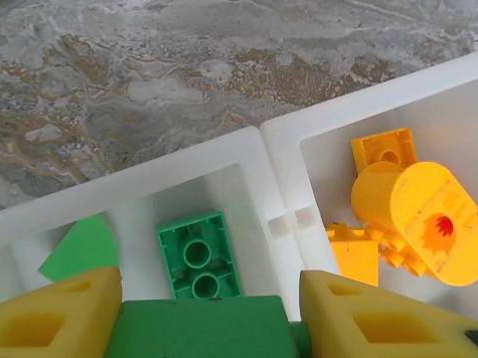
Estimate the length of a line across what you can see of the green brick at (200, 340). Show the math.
Actual size: about 3.7 cm
Edges: (111, 340), (295, 340)
Size in the image = 295 - 111 = 184 px
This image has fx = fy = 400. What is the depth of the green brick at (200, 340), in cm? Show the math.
Depth = focal length * actual size / size in the image = 400 * 3.7 / 184 = 8.0 cm
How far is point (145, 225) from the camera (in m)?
0.197
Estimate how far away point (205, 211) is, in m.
0.200
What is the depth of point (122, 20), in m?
0.203
